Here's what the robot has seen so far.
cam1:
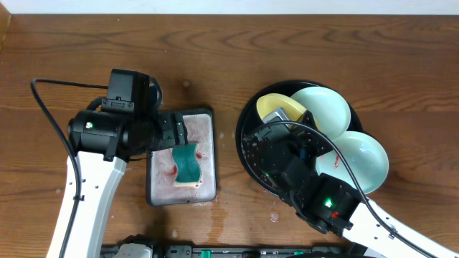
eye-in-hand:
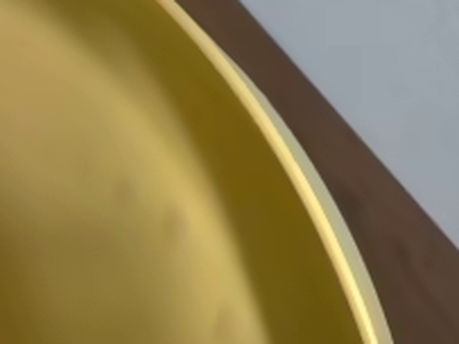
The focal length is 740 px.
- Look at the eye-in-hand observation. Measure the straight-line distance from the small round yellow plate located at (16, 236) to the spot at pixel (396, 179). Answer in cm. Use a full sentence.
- The actual distance between the small round yellow plate located at (16, 236) and the spot at pixel (396, 179) is close to 59.1 centimetres.
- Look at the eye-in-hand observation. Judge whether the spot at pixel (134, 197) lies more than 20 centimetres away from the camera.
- No.
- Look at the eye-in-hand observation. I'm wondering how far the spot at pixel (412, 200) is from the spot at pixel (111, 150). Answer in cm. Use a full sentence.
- The actual distance between the spot at pixel (111, 150) and the spot at pixel (412, 200) is close to 61.5 centimetres.
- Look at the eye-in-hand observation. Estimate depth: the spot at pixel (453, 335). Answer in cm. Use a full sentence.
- The depth at the spot at pixel (453, 335) is 66.3 centimetres.
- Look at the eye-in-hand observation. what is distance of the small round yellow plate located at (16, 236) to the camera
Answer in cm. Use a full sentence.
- The camera is separated from the small round yellow plate located at (16, 236) by 14.4 centimetres.
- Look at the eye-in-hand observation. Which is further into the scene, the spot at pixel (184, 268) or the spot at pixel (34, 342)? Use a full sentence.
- Between the spot at pixel (184, 268) and the spot at pixel (34, 342), the more distant from the lens is the spot at pixel (34, 342).
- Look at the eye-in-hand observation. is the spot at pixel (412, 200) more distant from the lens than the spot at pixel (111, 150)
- Yes.
